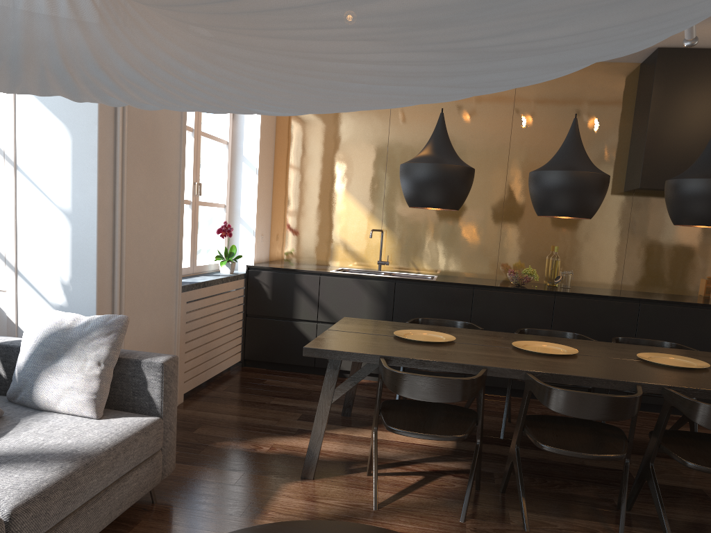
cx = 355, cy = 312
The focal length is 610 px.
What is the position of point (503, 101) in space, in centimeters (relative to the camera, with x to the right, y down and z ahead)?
(128, -184, 534)

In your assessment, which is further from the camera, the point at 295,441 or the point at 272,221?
the point at 272,221

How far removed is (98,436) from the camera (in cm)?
236

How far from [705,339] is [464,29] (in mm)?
4930

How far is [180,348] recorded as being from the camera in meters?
4.12

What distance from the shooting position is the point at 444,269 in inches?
221

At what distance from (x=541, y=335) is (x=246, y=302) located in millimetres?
2448

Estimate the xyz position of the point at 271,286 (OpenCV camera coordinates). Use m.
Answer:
(-0.71, -0.22, 5.18)

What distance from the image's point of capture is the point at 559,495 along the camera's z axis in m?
3.14

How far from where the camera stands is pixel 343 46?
51 cm

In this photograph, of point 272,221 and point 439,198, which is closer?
point 439,198

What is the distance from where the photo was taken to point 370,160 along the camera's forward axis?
5599mm

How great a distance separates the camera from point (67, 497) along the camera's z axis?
2031 millimetres

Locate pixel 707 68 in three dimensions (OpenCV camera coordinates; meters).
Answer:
(2.65, -1.84, 4.62)

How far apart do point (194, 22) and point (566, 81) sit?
540cm

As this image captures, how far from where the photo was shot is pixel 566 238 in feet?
17.7

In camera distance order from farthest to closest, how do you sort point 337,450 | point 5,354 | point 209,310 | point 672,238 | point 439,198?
point 672,238, point 209,310, point 337,450, point 439,198, point 5,354

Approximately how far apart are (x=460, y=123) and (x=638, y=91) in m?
1.47

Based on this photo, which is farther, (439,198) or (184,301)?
(184,301)

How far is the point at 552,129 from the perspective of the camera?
5303 mm

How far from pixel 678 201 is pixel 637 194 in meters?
2.32

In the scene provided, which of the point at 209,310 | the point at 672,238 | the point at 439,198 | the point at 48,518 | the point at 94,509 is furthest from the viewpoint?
the point at 672,238

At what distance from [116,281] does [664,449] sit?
280 centimetres
